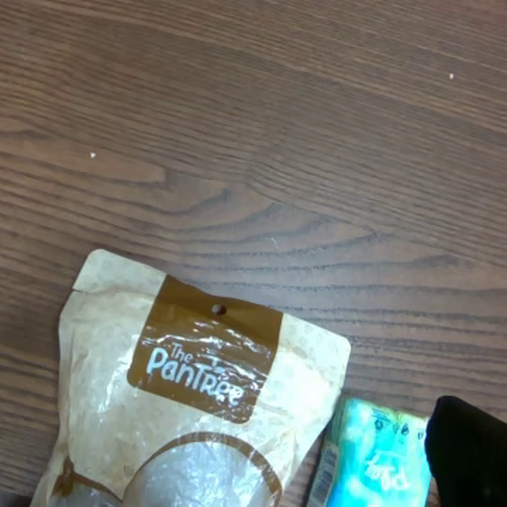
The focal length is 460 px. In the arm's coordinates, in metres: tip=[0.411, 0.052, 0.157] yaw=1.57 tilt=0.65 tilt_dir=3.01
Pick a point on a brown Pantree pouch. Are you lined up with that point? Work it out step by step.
Brown Pantree pouch: pixel (202, 375)
Spot straight below the gripper: (175, 371)
Error right in the picture ≈ 0.013 m
Error up in the picture ≈ -0.002 m
Picture right, in the arm's axes = (cos(yaw), sin(yaw)) = (cos(1.57), sin(1.57)) = (0.001, 1.000)
Picture up, in the arm's axes = (-sin(yaw), cos(yaw)) = (-1.000, 0.001)
Move = error right * picture right + error up * picture up = 0.013 * (0.001, 1.000) + (-0.002) * (-1.000, 0.001) = (0.002, 0.013) m
Goal = tip + move = (0.411, 0.052) + (0.002, 0.013) = (0.413, 0.065) m
Distance to move = sqrt(0.002^2 + 0.013^2) = 0.013 m
Lined up (within 0.02 m)? 0.013 < 0.02, so yes
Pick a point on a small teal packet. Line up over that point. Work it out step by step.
Small teal packet: pixel (375, 473)
Spot straight below the gripper: (175, 371)
Error right in the picture ≈ 0.102 m
Error up in the picture ≈ -0.050 m
Picture right, in the arm's axes = (cos(yaw), sin(yaw)) = (cos(1.57), sin(1.57)) = (0.001, 1.000)
Picture up, in the arm's axes = (-sin(yaw), cos(yaw)) = (-1.000, 0.001)
Move = error right * picture right + error up * picture up = 0.102 * (0.001, 1.000) + (-0.050) * (-1.000, 0.001) = (0.050, 0.102) m
Goal = tip + move = (0.411, 0.052) + (0.050, 0.102) = (0.461, 0.154) m
Distance to move = sqrt(0.050^2 + 0.102^2) = 0.114 m
Lined up before the move (within 0.02 m)? 0.114 >= 0.02, so no
